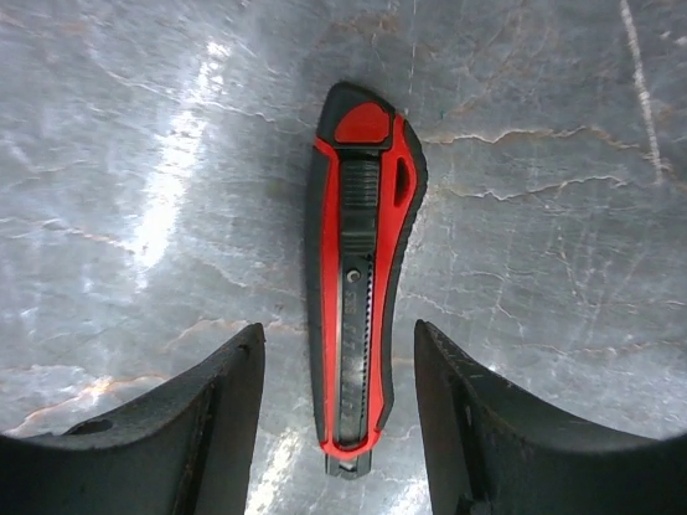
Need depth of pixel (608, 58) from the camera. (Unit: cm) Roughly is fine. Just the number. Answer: 17
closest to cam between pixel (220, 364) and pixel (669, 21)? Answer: pixel (220, 364)
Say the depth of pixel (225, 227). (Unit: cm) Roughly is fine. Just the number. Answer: 18
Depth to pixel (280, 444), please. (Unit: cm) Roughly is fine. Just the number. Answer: 22
